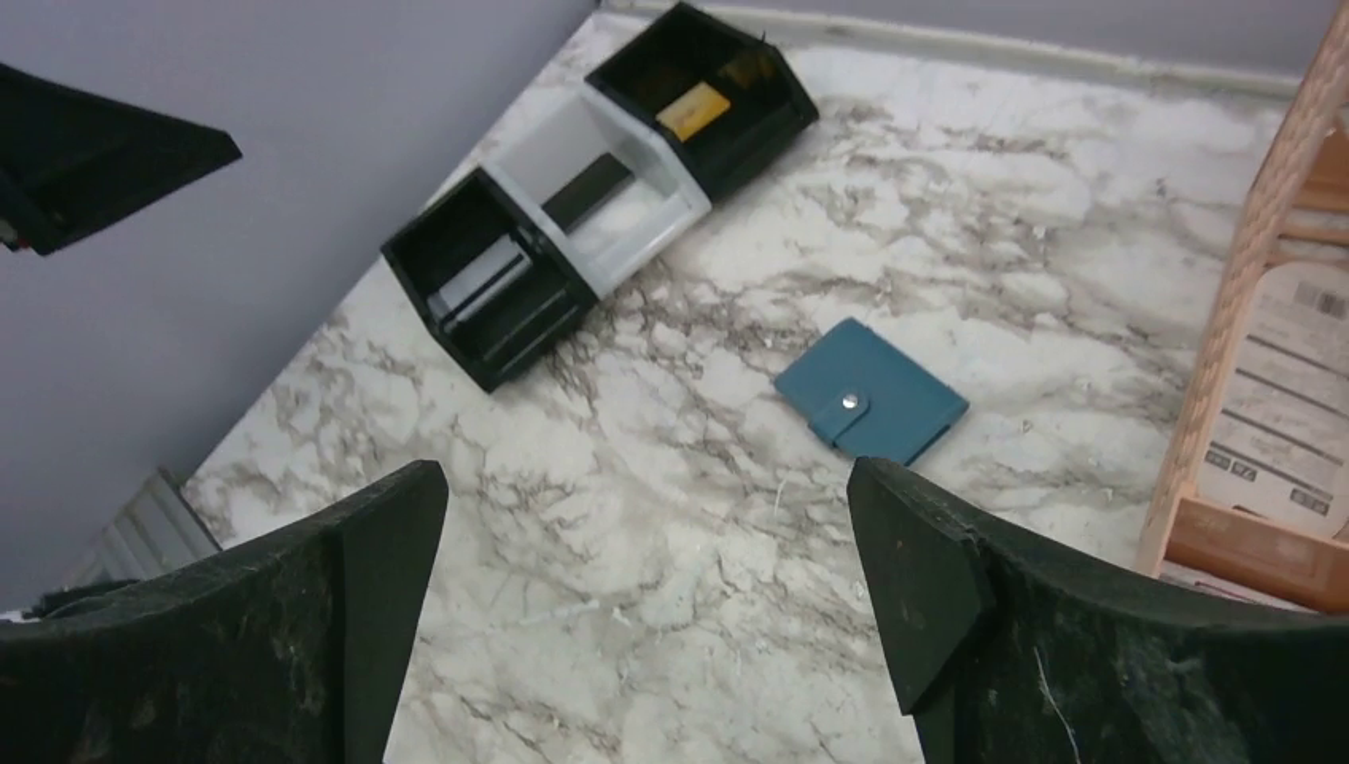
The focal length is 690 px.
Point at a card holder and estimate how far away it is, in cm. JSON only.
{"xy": [878, 406], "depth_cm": 44.5}
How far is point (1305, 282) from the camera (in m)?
0.378
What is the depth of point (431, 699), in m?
0.480
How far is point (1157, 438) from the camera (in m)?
0.395
